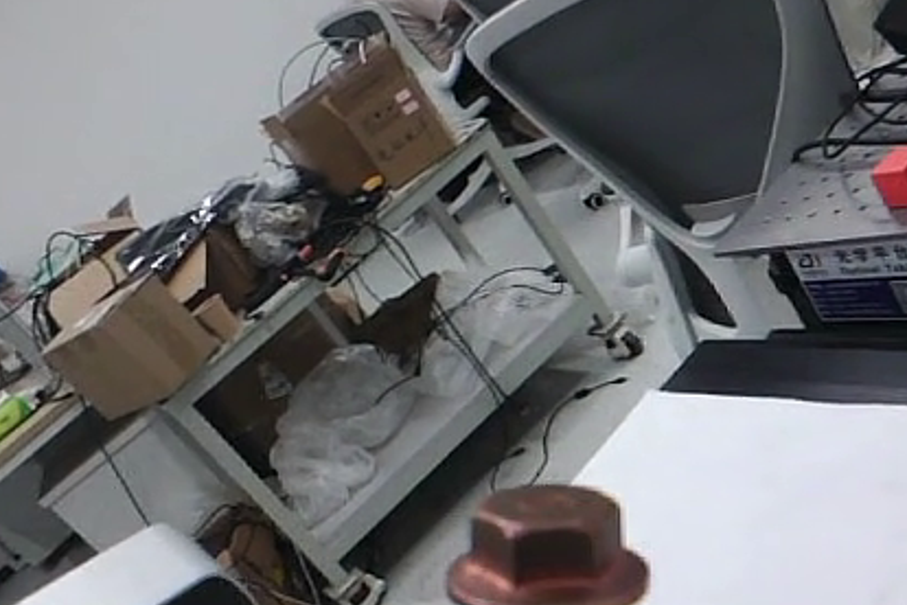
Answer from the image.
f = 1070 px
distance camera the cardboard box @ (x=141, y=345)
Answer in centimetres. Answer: It's 192.1 centimetres away.
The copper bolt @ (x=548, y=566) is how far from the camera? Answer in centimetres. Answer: 10.1 centimetres.
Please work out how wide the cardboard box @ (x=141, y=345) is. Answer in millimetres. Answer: I'd say 246 millimetres.
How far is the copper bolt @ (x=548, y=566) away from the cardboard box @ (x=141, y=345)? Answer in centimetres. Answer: About 196.3 centimetres apart.
